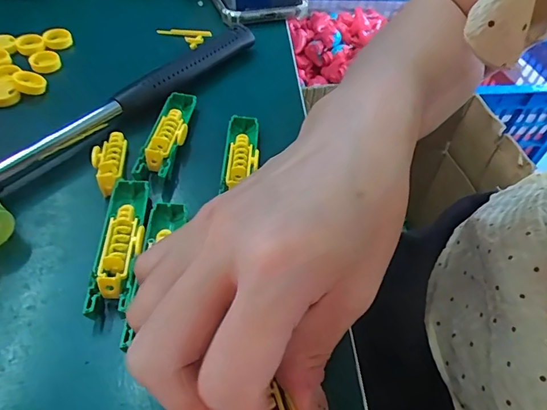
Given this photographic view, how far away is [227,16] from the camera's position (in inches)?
13.86

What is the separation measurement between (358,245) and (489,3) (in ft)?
0.50

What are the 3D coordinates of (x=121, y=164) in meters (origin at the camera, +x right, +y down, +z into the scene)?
(-0.086, -0.023, 0.238)

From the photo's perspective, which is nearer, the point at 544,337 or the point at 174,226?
the point at 174,226

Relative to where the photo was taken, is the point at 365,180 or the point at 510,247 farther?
the point at 510,247

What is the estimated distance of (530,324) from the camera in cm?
26.0

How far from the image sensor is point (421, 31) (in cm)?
24.5

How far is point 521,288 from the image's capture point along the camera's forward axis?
10.67 inches

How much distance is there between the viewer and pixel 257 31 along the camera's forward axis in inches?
14.11

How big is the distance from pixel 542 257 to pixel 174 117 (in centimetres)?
25.4

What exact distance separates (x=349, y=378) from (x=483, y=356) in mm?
154

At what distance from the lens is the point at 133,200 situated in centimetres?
23.1

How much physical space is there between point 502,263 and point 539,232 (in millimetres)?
32

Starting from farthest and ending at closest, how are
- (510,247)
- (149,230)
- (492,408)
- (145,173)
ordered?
(510,247), (492,408), (145,173), (149,230)

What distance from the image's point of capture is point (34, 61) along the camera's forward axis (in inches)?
11.63

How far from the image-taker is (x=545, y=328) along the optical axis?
0.26m

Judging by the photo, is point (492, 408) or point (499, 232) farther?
point (499, 232)

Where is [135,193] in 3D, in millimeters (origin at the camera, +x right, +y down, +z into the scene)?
(-76, -6, 232)

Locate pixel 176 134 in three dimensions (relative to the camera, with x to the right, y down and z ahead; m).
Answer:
(-0.058, -0.042, 0.250)

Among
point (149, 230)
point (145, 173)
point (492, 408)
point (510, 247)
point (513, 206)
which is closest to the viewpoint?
point (149, 230)

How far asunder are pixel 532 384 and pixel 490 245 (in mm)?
99

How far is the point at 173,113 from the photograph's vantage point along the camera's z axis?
0.859 ft

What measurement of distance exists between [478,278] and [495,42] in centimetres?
17.7
